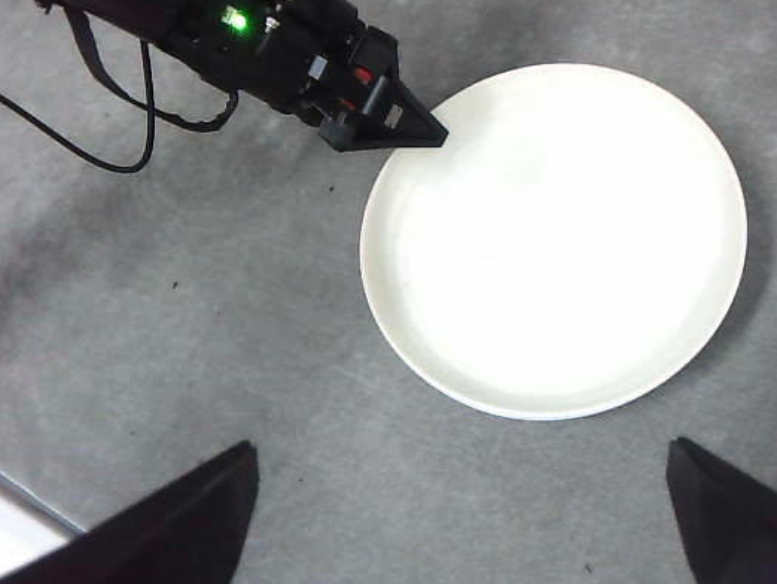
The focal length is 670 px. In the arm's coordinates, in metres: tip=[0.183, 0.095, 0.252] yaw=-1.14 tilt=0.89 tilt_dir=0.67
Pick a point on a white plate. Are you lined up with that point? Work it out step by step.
White plate: pixel (555, 256)
Going straight down, the gripper lands at: (593, 582)
Offset right in the image ≈ -0.006 m
Offset up in the image ≈ 0.173 m
Image right, in the arm's axes = (cos(yaw), sin(yaw)) = (cos(-1.14), sin(-1.14)) = (0.418, -0.909)
Image up, in the arm's axes = (-sin(yaw), cos(yaw)) = (0.909, 0.418)
Move = offset right × image right + offset up × image up = -0.006 × (0.418, -0.909) + 0.173 × (0.909, 0.418) = (0.155, 0.078) m
New position = tip + move = (0.183, 0.095) + (0.155, 0.078) = (0.338, 0.173) m
Distance to move = √(0.155² + 0.078²) = 0.174 m
Lined up (within 0.02 m)? 0.174 ≥ 0.02, so no
